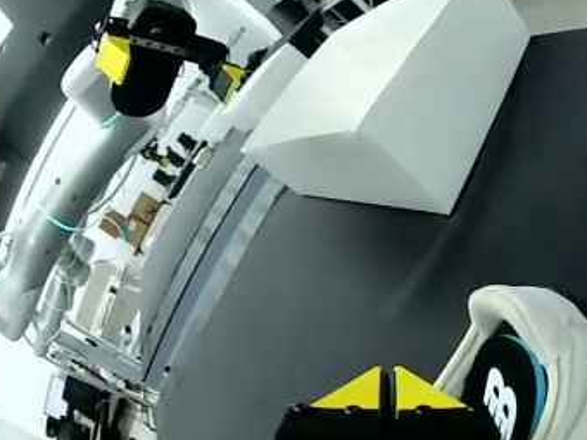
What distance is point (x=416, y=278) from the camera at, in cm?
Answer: About 33.8 cm.
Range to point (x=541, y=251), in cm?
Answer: 23.8 cm, roughly.
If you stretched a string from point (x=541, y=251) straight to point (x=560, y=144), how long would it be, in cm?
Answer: I get 11.6 cm.
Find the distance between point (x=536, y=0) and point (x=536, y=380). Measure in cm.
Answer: 262.1 cm or so.
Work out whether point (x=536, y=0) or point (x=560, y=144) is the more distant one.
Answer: I think point (x=536, y=0).
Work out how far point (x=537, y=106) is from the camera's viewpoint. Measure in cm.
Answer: About 31.3 cm from the camera.
